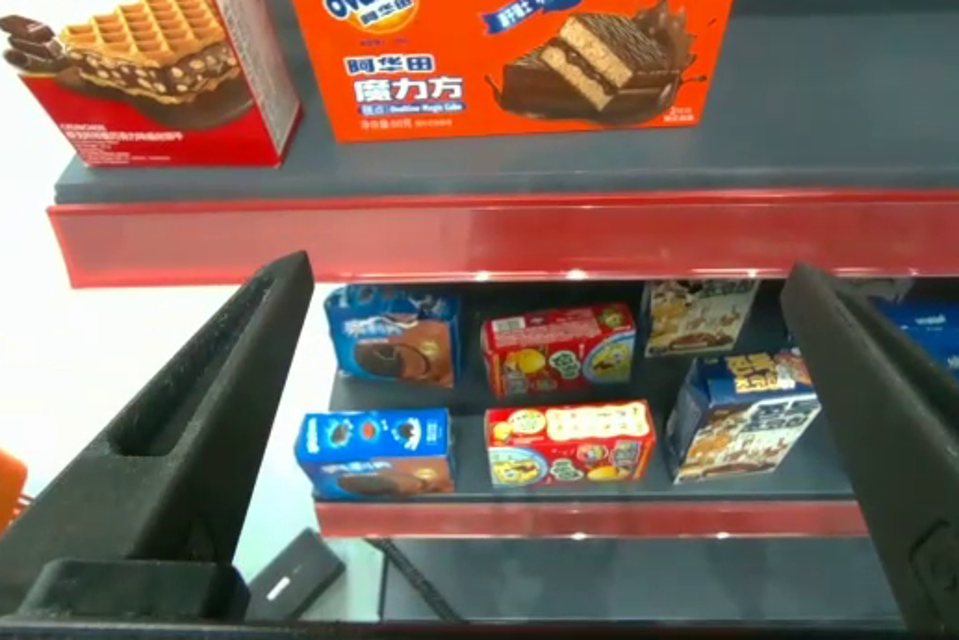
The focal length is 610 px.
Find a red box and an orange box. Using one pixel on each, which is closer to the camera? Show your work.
Red box: at (555, 444), depth ≈ 53.3 cm
Orange box: at (512, 52), depth ≈ 25.6 cm
Compare the depths: 25.6 < 53.3
Answer: orange box
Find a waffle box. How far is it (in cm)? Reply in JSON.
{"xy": [141, 52], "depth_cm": 23.5}
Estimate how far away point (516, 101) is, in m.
0.273
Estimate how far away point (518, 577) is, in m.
0.928
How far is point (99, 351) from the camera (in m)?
1.321
